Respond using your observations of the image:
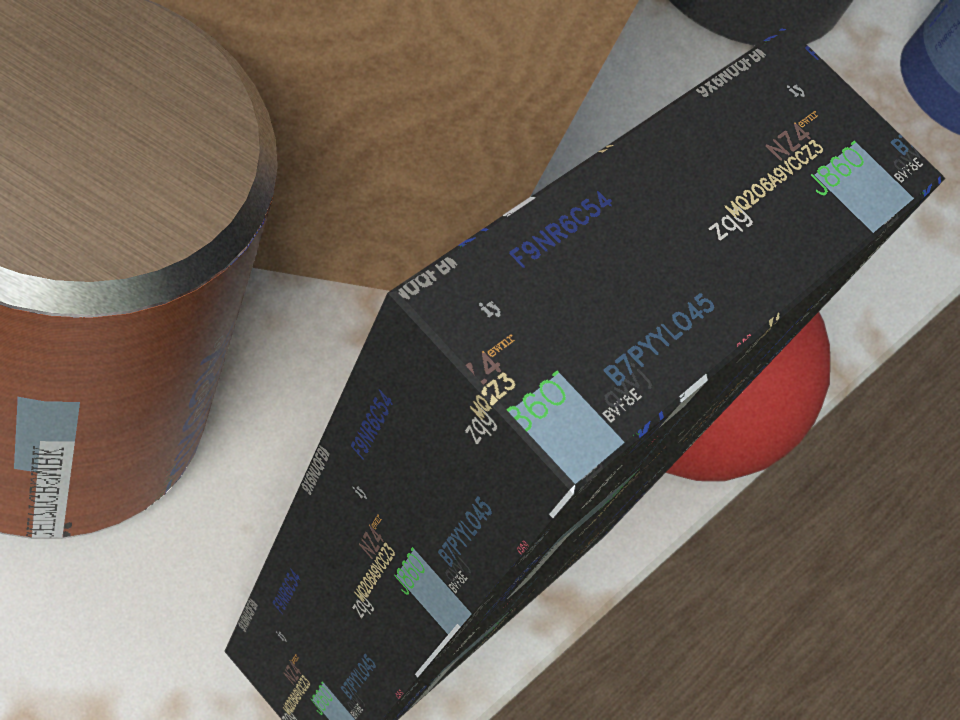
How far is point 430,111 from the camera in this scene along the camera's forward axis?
13.06 inches

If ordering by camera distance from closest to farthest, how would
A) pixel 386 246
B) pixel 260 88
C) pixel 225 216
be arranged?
1. pixel 225 216
2. pixel 260 88
3. pixel 386 246

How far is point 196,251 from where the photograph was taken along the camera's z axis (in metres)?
0.257

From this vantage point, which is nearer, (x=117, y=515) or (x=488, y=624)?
(x=488, y=624)

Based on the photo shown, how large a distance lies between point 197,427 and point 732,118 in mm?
150

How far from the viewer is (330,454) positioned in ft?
0.795

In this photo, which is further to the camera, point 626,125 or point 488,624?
point 626,125

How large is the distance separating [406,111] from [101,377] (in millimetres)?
101

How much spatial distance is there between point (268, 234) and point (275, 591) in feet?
0.374

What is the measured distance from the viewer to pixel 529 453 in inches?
7.81

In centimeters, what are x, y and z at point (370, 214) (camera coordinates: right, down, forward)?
(-2.7, -3.6, 36.7)

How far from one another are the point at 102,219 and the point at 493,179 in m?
0.122

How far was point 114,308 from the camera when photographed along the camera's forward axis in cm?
25.1

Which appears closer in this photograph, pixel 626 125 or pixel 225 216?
pixel 225 216

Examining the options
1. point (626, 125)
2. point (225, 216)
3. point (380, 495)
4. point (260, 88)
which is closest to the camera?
point (380, 495)

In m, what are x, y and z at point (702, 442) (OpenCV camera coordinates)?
(0.054, 0.020, 0.357)

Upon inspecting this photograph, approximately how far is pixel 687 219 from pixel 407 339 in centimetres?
4.9

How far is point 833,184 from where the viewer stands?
0.236 metres

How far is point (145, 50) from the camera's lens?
0.274 metres

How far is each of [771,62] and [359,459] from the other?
95 millimetres

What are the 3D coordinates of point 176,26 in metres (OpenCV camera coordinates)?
(-0.058, -0.063, 0.279)

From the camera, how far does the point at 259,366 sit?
375mm

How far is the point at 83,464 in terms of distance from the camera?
0.302m
